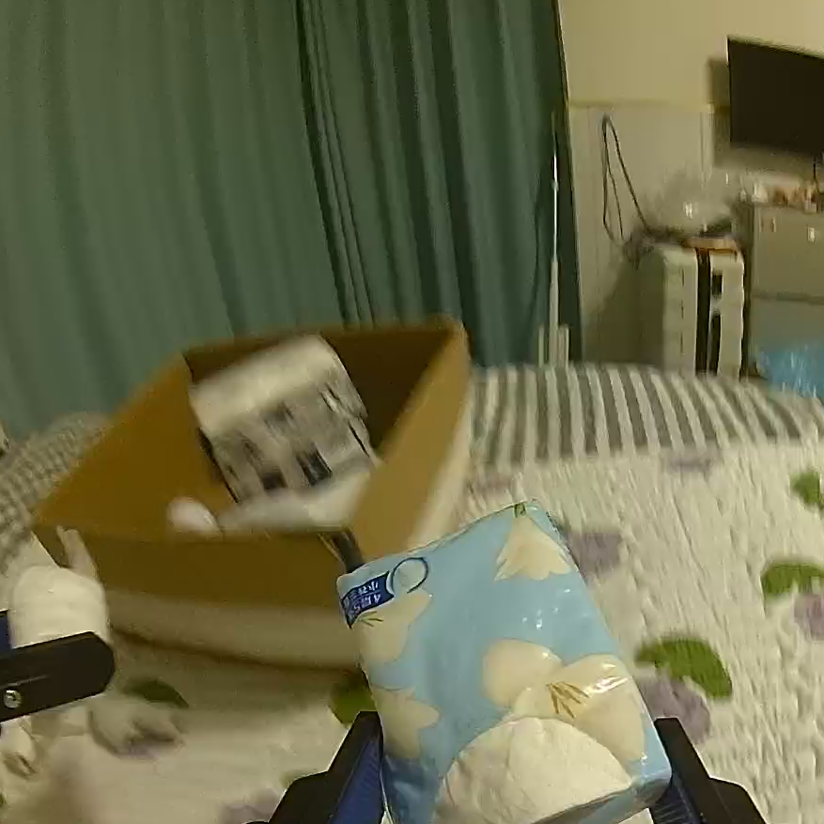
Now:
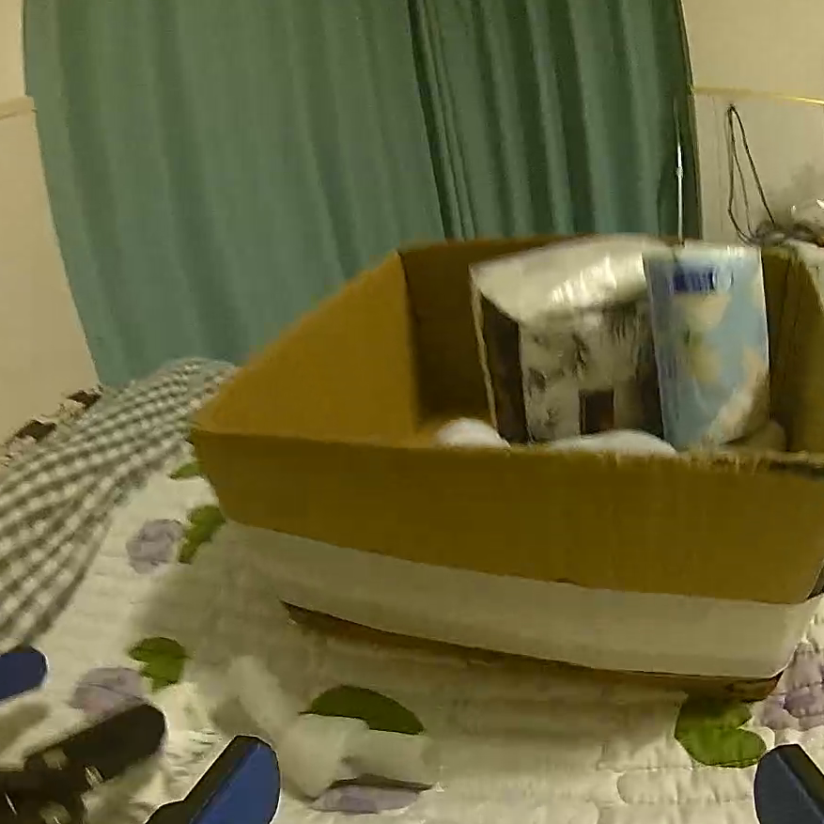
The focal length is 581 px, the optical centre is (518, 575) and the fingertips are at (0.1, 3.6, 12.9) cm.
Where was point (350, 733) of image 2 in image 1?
[136, 705]
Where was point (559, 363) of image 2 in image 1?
[239, 459]
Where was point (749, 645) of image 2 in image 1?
[344, 642]
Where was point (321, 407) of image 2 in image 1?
[127, 487]
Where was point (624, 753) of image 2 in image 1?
[295, 716]
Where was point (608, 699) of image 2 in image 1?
[287, 681]
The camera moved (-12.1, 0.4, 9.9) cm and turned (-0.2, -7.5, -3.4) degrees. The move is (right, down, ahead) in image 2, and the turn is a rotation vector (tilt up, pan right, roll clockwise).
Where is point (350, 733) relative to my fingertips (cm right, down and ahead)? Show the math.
Match in image 1: (136, 705)
Lens distortion: too large to triangulate
Depth: about 19.6 cm
Right of the camera: about -6.0 cm
Down from the camera: about 5.6 cm
Offset = (right, down, depth) - fingertips = (-6.0, 5.6, 19.6) - (0.1, 3.6, 12.9) = (-6.1, 2.0, 6.7) cm
Is that point where the fingertips would close? no
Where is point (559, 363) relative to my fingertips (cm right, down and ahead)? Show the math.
Match in image 1: (239, 459)
Lens distortion: too large to triangulate
Depth: about 19.6 cm
Right of the camera: about 1.5 cm
Down from the camera: about -7.5 cm
Offset = (right, down, depth) - fingertips = (1.5, -7.5, 19.6) - (0.1, 3.6, 12.9) = (1.4, -11.1, 6.7) cm
Is that point where the fingertips would close? no
